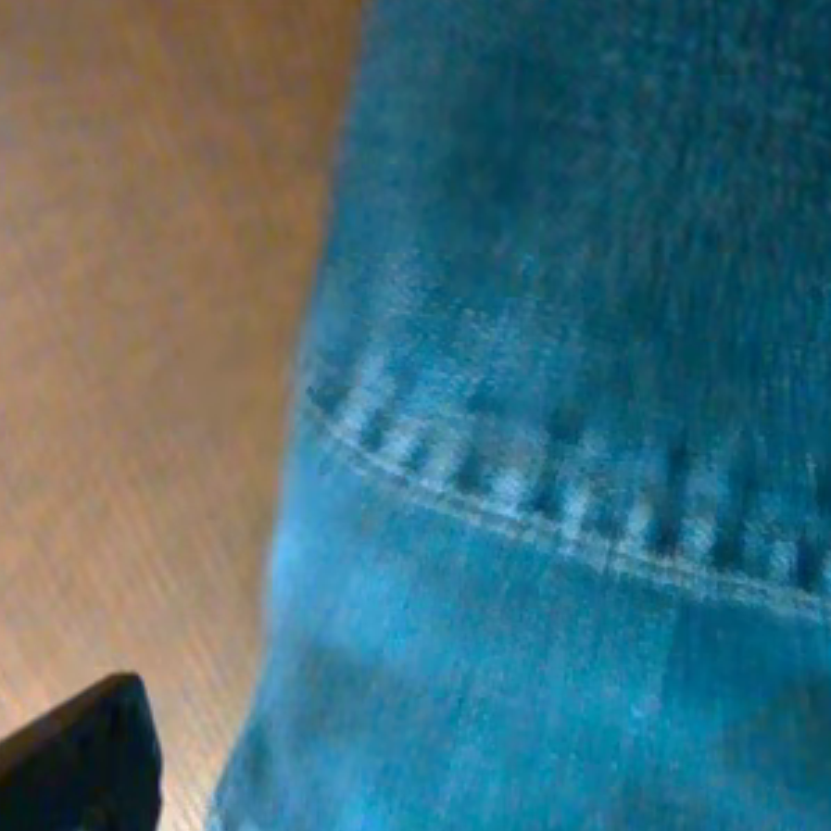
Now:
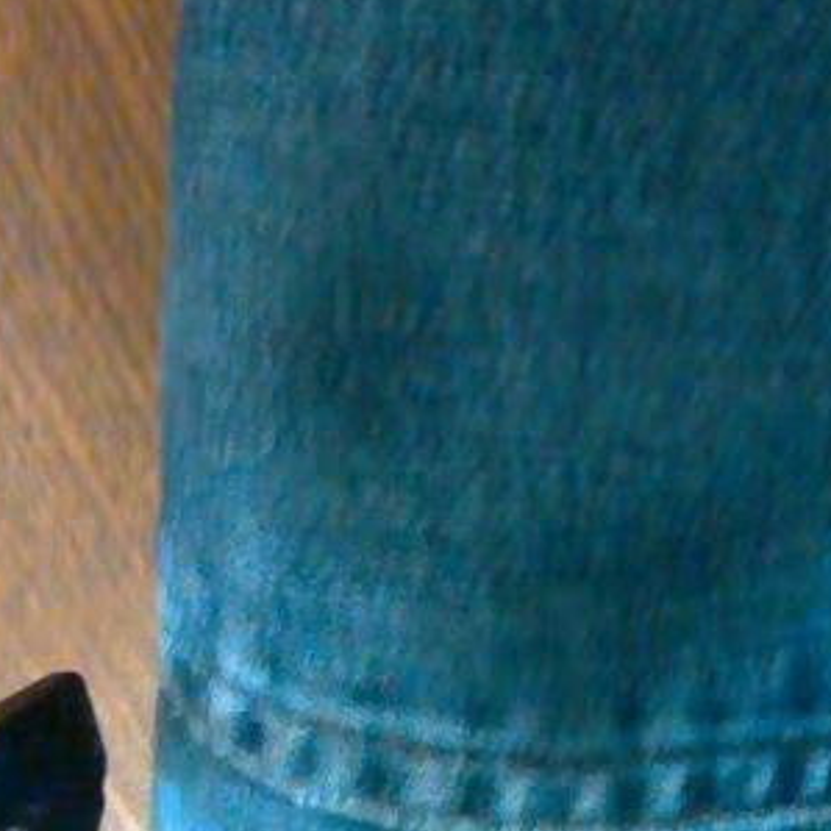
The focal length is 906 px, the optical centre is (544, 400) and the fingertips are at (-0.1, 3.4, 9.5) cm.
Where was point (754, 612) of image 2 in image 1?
[795, 413]
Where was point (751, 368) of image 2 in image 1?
[812, 192]
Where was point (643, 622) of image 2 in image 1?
[700, 387]
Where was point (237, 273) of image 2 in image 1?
[429, 61]
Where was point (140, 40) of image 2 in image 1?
out of view
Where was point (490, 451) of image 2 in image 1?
[599, 221]
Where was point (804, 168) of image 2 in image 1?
out of view
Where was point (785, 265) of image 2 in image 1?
out of view
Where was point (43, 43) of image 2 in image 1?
out of view
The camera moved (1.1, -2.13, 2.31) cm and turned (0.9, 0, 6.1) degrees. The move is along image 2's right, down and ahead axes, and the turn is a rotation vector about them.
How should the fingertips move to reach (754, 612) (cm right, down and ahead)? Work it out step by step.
In image 1: (795, 413)
Lens distortion: small
Without the rotation = (795, 413) rotated by (-0.9, 0, -6.1) degrees = (796, 400)
Parallax in y = 400 - 612 = -212 px
Pixels from centre = 400 - 400 = 0 px
Depth = (focal length * move down - pixels from centre * move ahead) / parallax = (906 * (-2.13) - 0 * 2.31) / (-212) = (-1929.78 - 0) / (-212) = -1929.78 / (-212) = 9.1 cm
Right of the camera = (x - centre x) * depth / focal length = (754 - 544) * 9.1 / 906 = 2.1 cm
Down from the camera = (y - centre y) * depth / focal length = (612 - 400) * 9.1 / 906 = 2.1 cm
From the fingertips = (right, down, depth) - fingertips = (2.1, 2.1, 9.1) - (-0.1, 3.4, 9.5) = (2.2, -1.3, -0.4) cm
Between the fingers? maybe
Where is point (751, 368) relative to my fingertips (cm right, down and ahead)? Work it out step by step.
In image 1: (812, 192)
Lens distortion: small
Without the rotation = (812, 192) rotated by (-0.9, 0, -6.1) degrees = (788, 180)
Parallax in y = 180 - 368 = -188 px
Pixels from centre = 180 - 400 = -220 px
Depth = (focal length * move down - pixels from centre * move ahead) / parallax = (906 * (-2.13) - (-220) * 2.31) / (-188) = (-1929.78 - (-508.2)) / (-188) = -1421.58 / (-188) = 7.6 cm
Right of the camera = (x - centre x) * depth / focal length = (751 - 544) * 7.6 / 906 = 1.7 cm
Down from the camera = (y - centre y) * depth / focal length = (368 - 400) * 7.6 / 906 = -0.3 cm
From the fingertips = (right, down, depth) - fingertips = (1.7, -0.3, 7.6) - (-0.1, 3.4, 9.5) = (1.8, -3.7, -1.9) cm
Between the fingers? no
